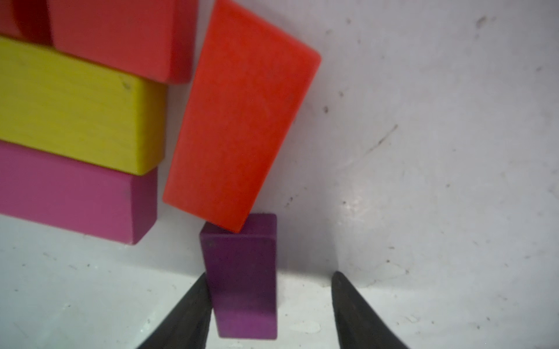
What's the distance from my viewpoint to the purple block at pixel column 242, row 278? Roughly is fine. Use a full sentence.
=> The distance between the lens and the purple block at pixel column 242, row 278 is 3 inches.
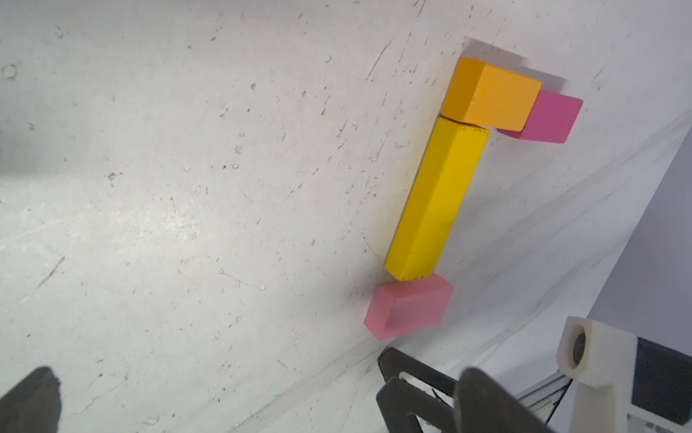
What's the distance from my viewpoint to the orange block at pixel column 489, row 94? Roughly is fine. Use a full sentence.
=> The distance between the lens and the orange block at pixel column 489, row 94 is 9 inches.
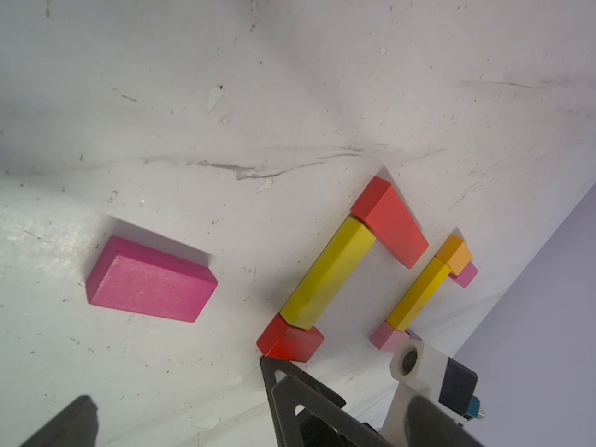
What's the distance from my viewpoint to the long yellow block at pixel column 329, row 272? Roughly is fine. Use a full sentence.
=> The distance between the lens and the long yellow block at pixel column 329, row 272 is 9 inches.
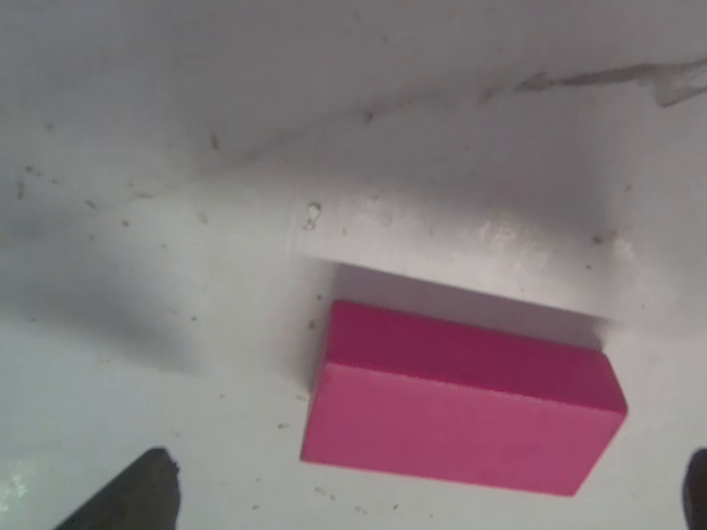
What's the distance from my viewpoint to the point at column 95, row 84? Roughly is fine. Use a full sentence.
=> The distance between the lens and the point at column 95, row 84 is 3 inches.
